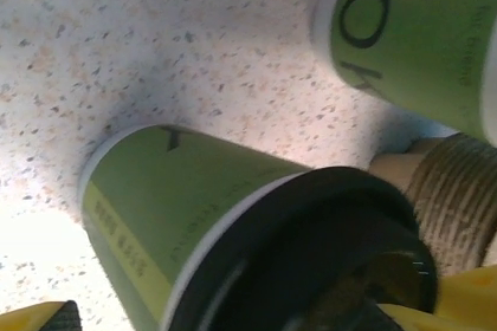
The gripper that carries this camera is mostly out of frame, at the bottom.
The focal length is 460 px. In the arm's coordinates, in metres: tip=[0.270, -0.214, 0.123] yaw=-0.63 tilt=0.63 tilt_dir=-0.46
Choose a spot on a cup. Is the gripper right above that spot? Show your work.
Cup: at (178, 216)
Going straight down, the gripper lands at: (201, 308)
Error right in the picture ≈ 0.010 m (measured parallel to the ground, though from here the point appears left of the landing spot)
Error up in the picture ≈ 0.006 m
Picture right, in the arm's axes = (cos(yaw), sin(yaw)) = (cos(-0.63), sin(-0.63)) = (0.808, -0.589)
Picture up, in the arm's axes = (-sin(yaw), cos(yaw)) = (0.589, 0.808)
Move = error right × picture right + error up × picture up = 0.010 × (0.808, -0.589) + 0.006 × (0.589, 0.808) = (0.012, -0.001) m
Target = tip + move = (0.270, -0.214) + (0.012, -0.001) = (0.282, -0.215) m
Length of the move = √(0.012² + (-0.001)²) = 0.012 m
Lined up (within 0.02 m)? 0.012 < 0.02, so yes
